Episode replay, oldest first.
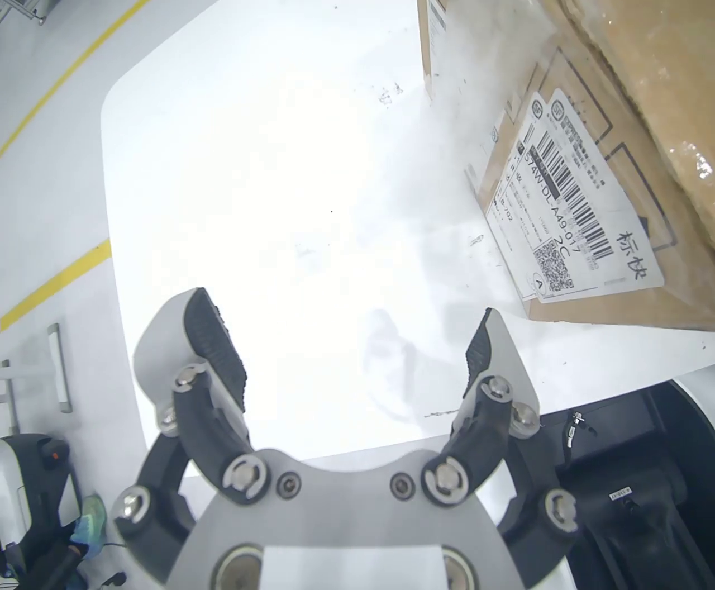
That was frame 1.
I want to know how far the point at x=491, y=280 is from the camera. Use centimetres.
Somewhere near 21.9 cm.
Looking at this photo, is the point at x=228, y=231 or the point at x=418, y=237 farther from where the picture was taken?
The point at x=228, y=231 is the more distant one.
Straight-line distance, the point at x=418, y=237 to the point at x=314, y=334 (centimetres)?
It's about 13.3 cm.
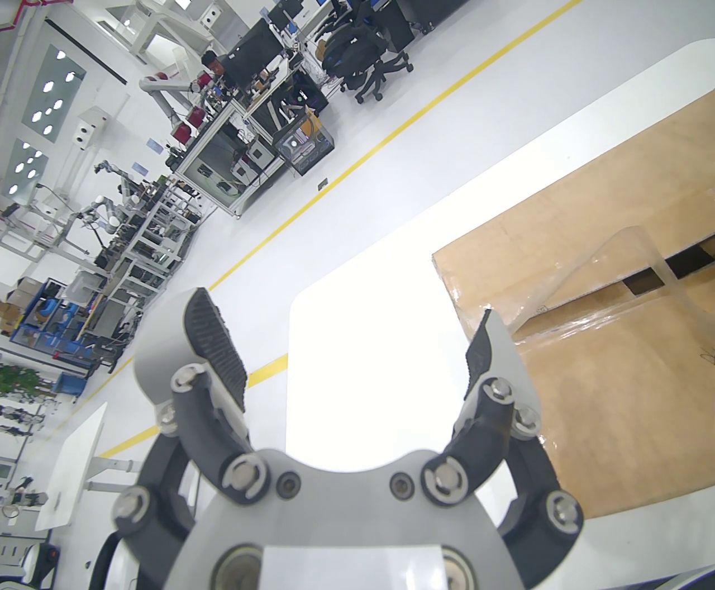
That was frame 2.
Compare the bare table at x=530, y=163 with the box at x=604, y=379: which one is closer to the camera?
The box, it seems.
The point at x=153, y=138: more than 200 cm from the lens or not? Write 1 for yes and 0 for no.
1
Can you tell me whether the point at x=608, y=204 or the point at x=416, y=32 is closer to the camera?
The closer one is the point at x=608, y=204.
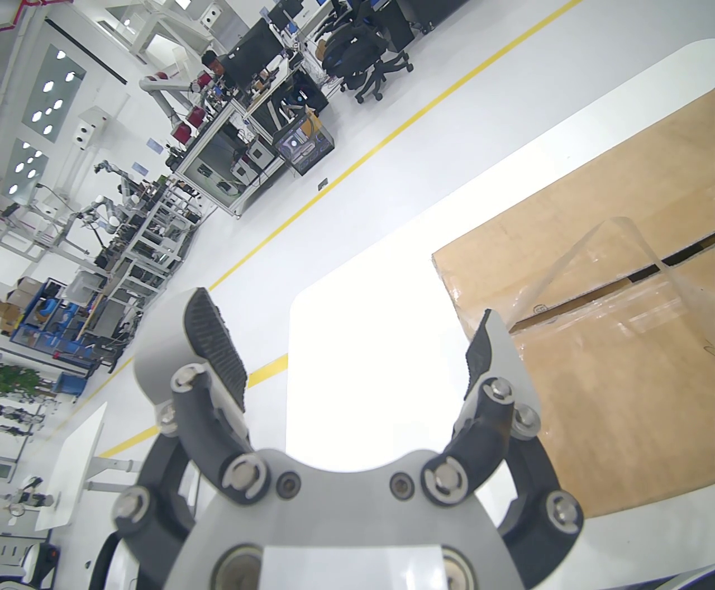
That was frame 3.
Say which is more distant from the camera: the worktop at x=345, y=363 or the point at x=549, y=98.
The point at x=549, y=98, it's more distant.
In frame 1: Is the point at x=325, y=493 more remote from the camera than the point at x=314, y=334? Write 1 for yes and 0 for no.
0
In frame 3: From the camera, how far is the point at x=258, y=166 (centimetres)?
The point at x=258, y=166 sits about 310.4 cm away.
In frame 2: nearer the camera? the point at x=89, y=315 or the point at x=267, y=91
I'd say the point at x=267, y=91.
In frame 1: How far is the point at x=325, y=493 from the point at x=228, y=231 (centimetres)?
It's about 29.4 cm.
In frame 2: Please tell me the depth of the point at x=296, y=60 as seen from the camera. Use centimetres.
Its depth is about 368.6 cm.
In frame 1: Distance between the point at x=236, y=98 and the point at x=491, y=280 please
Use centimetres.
It comes to 34.7 cm.
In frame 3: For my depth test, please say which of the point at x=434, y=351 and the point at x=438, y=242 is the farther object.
I think the point at x=438, y=242.
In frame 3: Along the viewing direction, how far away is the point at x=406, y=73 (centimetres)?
I'd say 246.7 cm.
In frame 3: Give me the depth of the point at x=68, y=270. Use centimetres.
Depth: 462.8 cm.
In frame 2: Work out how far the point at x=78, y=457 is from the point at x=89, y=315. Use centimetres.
Close to 389.4 cm.
